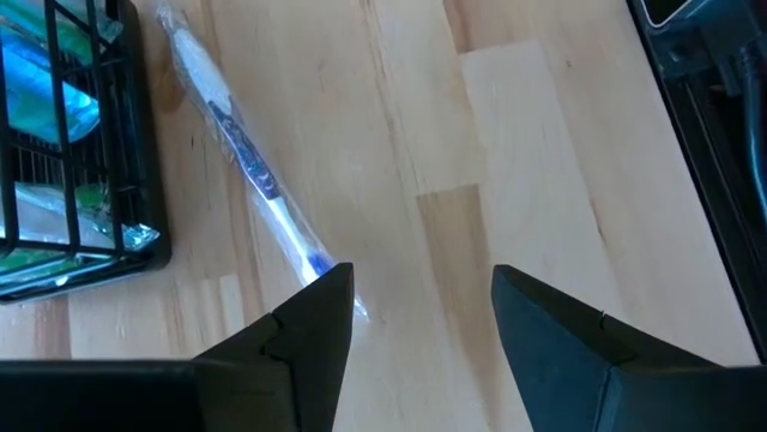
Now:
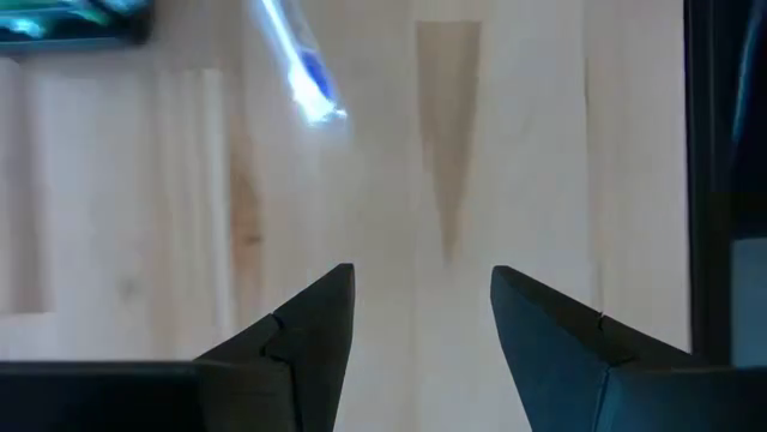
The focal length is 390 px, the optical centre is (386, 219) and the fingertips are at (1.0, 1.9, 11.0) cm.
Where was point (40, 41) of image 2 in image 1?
[75, 288]
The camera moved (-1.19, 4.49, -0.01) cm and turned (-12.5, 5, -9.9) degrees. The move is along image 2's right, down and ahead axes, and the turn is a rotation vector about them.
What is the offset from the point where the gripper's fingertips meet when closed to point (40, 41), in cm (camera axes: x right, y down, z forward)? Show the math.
In image 1: (75, 288)
Lens distortion: small
With the camera's turn undone = (75, 288) rotated by (12.5, -5, 9.9) degrees = (15, 143)
Parallax in y = 143 - 41 = 102 px
Pixels from centre = 143 - 219 = -76 px
Depth = (focal length * move down - pixels from centre * move ahead) / parallax = (390 * 4.49 - (-76) * (-0.01)) / 102 = (1751.1 - 0.76) / 102 = 1750.34 / 102 = 17.2 cm
Right of the camera ~ -15.5 cm
Down from the camera ~ -8.0 cm
Offset = (right, down, depth) - fingertips = (-15.5, -8.0, 17.2) - (1.0, 1.9, 11.0) = (-16.5, -9.9, 6.2) cm
Between the fingers? no
